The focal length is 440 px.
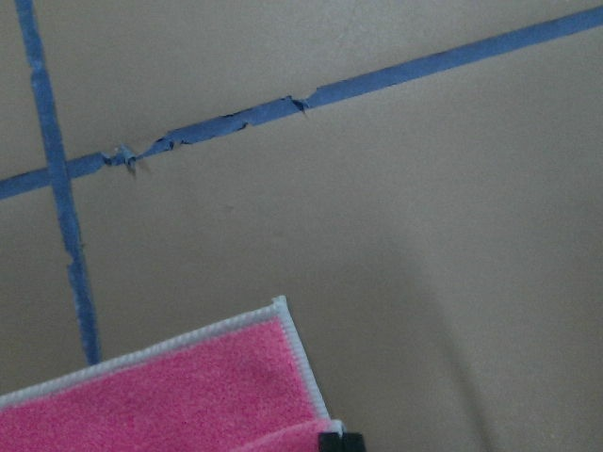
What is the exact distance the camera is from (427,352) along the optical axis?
8.05 inches

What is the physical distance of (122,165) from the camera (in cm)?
22.5

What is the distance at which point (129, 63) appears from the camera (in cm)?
23.4

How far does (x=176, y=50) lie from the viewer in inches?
9.19

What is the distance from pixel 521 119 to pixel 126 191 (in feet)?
0.67

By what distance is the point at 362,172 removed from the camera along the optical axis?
0.717 ft

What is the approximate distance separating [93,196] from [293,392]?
0.458 ft

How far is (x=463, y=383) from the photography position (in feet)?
0.66

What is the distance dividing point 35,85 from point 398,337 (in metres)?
0.23

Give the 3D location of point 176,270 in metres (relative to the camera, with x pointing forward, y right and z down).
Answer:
(0.215, -0.062, 0.023)

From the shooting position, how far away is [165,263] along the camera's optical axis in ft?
0.71

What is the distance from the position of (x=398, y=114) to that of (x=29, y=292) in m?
0.21

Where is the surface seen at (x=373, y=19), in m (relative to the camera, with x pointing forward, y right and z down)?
(0.231, 0.037, -0.109)

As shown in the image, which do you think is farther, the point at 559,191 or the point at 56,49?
the point at 56,49

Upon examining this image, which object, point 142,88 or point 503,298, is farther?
point 142,88

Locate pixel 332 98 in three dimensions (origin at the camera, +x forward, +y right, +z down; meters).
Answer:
(0.225, 0.015, -0.065)

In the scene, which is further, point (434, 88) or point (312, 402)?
point (434, 88)

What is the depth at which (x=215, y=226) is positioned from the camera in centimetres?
21.8

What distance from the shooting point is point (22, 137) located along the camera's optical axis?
0.755 ft

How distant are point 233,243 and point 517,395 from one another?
15.1 centimetres

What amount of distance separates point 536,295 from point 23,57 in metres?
0.29
